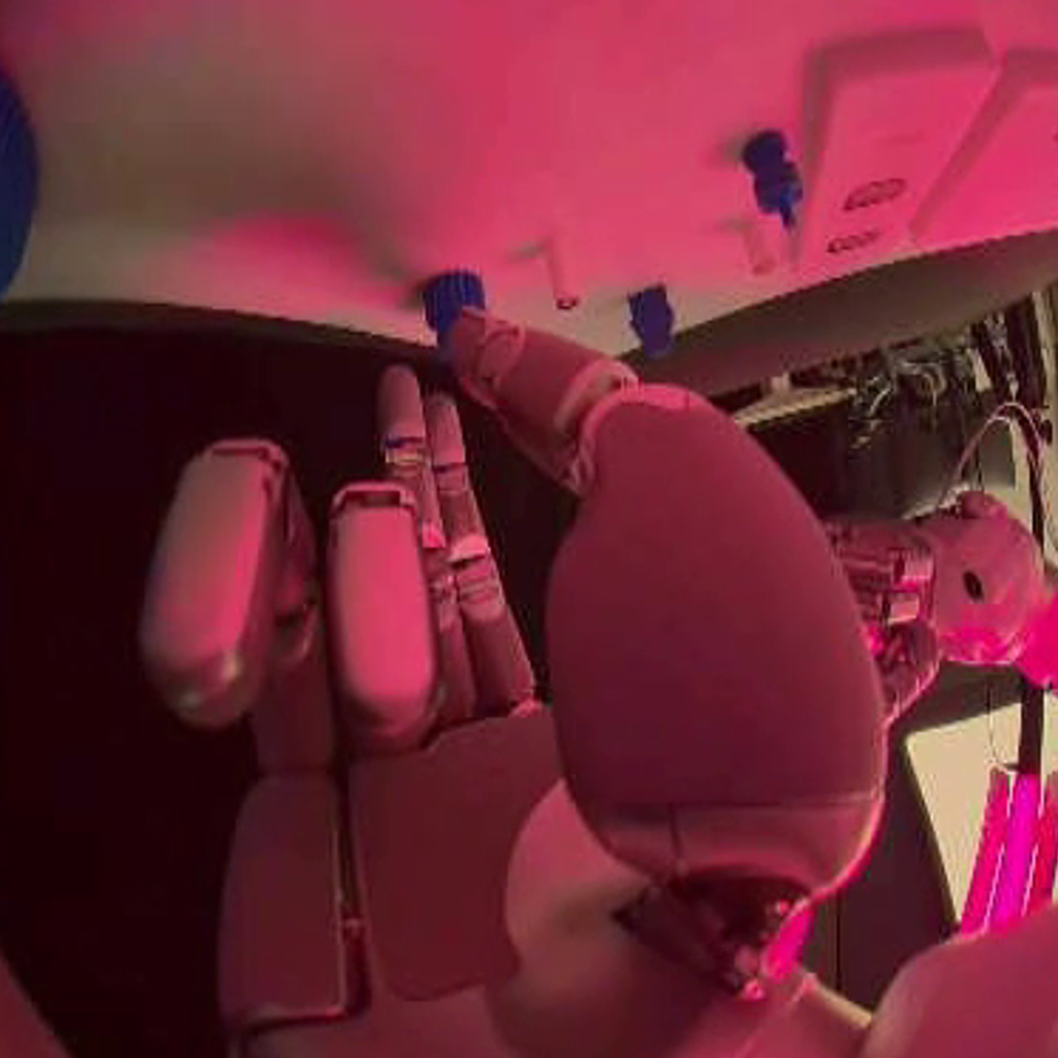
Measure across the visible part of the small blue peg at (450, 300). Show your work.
True size ~ 2.0 cm
Opposite edges: (430, 321), (476, 275)
Size in pixels = sqrt((476 - 430)**2 + (321 - 275)**2) = 65 px
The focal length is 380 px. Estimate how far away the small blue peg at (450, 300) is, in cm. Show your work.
Depth = focal length * true size / size in pixels = 380 * 2.0 / 65 = 11.7 cm
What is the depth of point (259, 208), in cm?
6.7
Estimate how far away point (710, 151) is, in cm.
8.5
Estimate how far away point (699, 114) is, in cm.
7.2
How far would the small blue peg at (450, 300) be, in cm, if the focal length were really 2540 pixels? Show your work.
Depth = focal length * true size / size in pixels = 2540 * 2.0 / 65 = 78.2 cm
